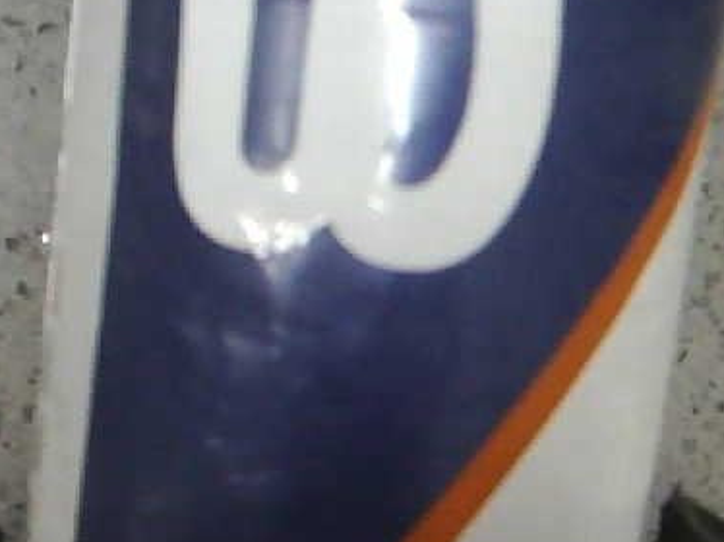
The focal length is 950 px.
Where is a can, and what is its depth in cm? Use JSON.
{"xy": [384, 134], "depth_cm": 7.3}
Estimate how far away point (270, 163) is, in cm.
7.3
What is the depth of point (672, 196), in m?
0.082
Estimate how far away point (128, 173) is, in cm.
7.7
